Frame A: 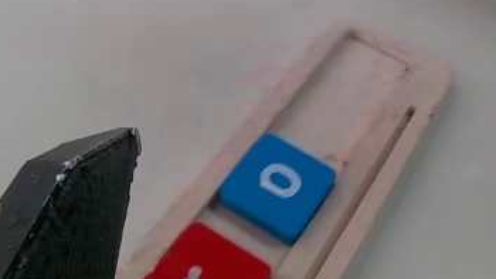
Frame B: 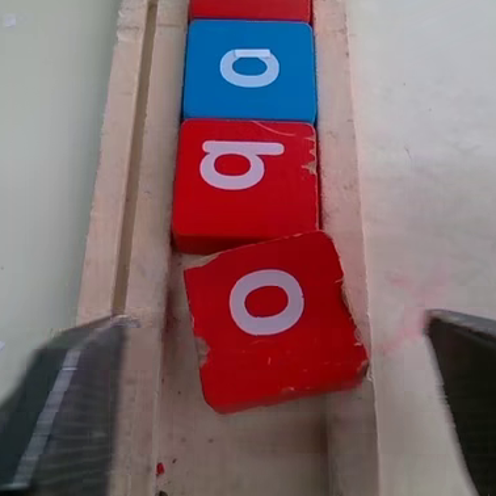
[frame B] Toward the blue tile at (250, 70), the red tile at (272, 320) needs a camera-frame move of 0.1 inches to the left, 2.4 inches up and 1.0 inches forward.
